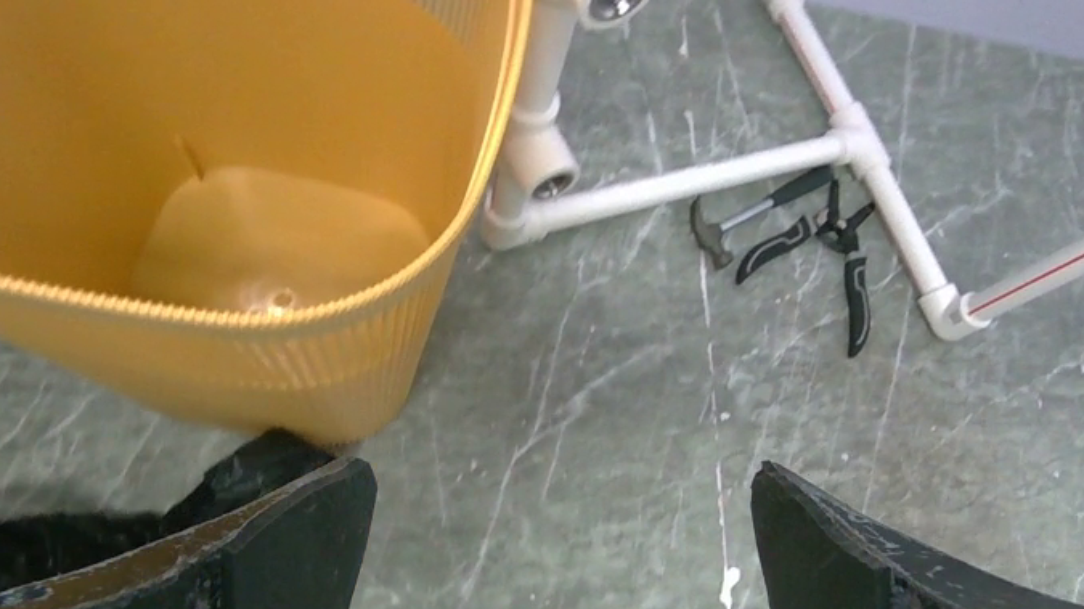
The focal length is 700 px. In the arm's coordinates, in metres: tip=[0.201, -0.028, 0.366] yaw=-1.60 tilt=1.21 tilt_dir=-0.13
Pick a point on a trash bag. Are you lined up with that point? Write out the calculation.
Trash bag: at (37, 547)
Spot straight below the gripper: (442, 567)
Gap right in the image ≈ -0.221 m
Gap up in the image ≈ 0.002 m
Image right, in the arm's axes = (cos(yaw), sin(yaw)) = (cos(-1.60), sin(-1.60)) = (-0.029, -1.000)
Image up, in the arm's axes = (-sin(yaw), cos(yaw)) = (1.000, -0.029)
Move = gap right × image right + gap up × image up = -0.221 × (-0.029, -1.000) + 0.002 × (1.000, -0.029) = (0.008, 0.221) m
Goal = tip + move = (0.201, -0.028) + (0.008, 0.221) = (0.209, 0.193) m
Distance to move = √(0.008² + 0.221²) = 0.221 m
Lined up (within 0.02 m)? 0.221 ≥ 0.02, so no
